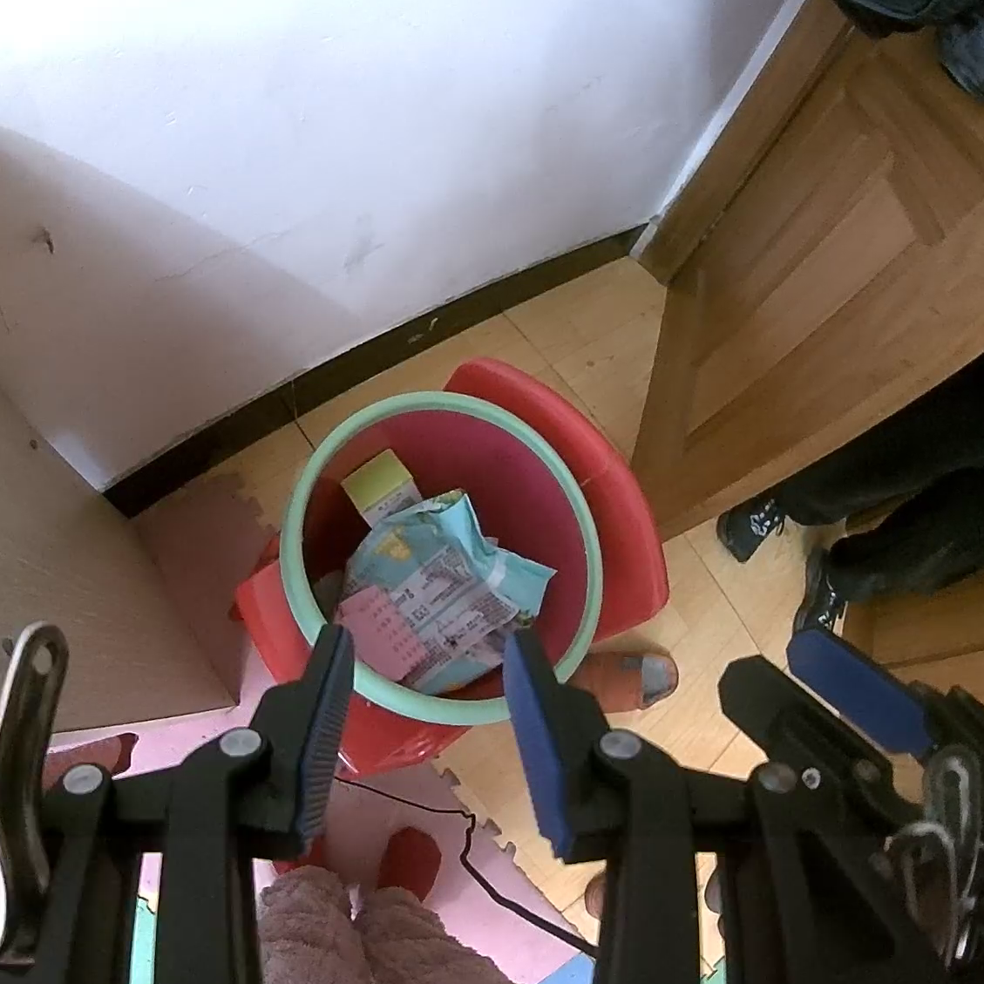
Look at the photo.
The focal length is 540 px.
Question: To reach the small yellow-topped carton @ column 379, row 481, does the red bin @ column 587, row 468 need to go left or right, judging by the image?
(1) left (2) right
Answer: 1

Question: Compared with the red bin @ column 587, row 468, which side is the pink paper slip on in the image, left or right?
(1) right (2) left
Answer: 2

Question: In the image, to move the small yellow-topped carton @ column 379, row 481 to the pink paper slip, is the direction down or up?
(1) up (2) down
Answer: 2

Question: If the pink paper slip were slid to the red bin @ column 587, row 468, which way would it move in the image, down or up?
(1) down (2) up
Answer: 2

